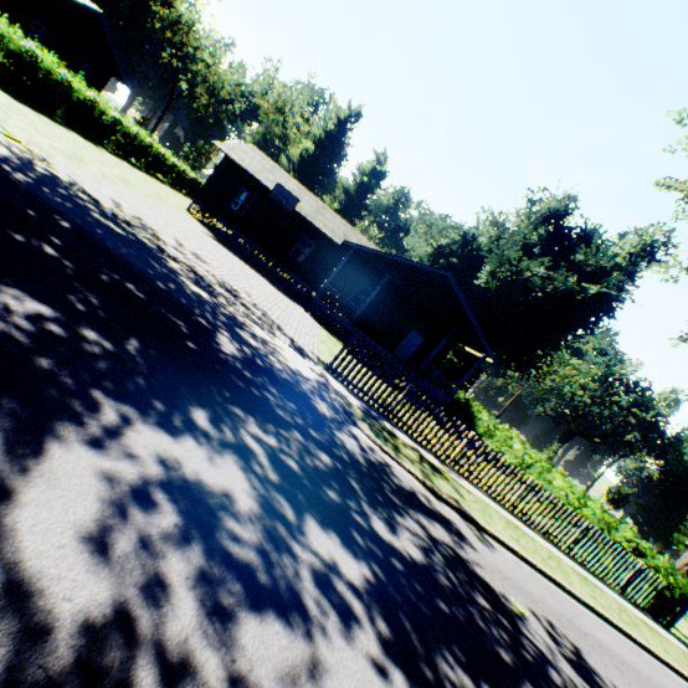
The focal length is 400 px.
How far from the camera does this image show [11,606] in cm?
193

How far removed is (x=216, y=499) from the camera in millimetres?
3626

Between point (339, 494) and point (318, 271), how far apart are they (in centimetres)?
2279

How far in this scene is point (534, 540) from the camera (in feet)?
37.0

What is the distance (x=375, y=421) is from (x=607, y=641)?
6357 mm

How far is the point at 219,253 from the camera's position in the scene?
18.5 m

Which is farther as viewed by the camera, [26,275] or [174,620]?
[26,275]

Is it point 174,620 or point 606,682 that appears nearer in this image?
point 174,620

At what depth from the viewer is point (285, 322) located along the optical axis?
48.1 ft

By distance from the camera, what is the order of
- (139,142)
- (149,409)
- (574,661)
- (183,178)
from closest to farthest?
(149,409)
(574,661)
(139,142)
(183,178)

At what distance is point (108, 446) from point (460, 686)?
3849 millimetres

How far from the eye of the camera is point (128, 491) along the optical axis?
9.87 ft

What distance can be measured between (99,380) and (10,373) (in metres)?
0.80

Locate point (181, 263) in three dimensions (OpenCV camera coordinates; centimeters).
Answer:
(-461, -229, 1111)

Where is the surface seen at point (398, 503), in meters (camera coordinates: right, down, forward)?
(0.89, 2.64, 6.70)

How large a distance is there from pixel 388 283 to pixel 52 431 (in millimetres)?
24319

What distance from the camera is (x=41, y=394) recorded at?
322cm

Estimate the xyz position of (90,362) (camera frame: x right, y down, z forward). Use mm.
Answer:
(-2631, 181, 4054)

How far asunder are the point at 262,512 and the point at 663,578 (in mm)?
16446

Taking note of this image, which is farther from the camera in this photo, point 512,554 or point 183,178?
point 183,178

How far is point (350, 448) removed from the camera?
7417mm

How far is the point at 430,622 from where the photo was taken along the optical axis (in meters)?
4.36

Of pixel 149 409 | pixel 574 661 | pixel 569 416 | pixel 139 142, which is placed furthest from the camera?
pixel 569 416
